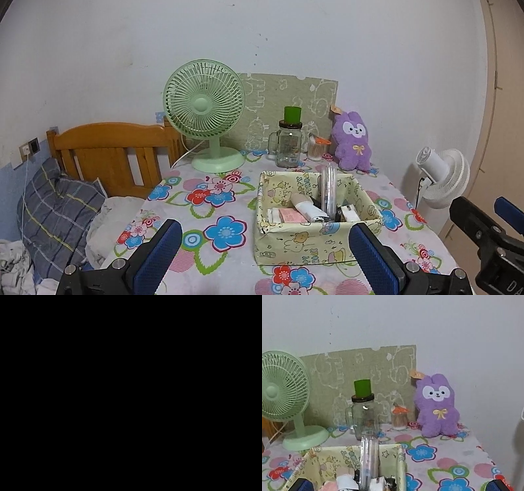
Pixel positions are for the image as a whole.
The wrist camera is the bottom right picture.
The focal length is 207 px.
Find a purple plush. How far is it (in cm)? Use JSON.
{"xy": [436, 405], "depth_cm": 64.3}
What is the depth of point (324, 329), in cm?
65.2
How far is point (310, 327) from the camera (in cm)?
64.3
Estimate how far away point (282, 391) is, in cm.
49.8
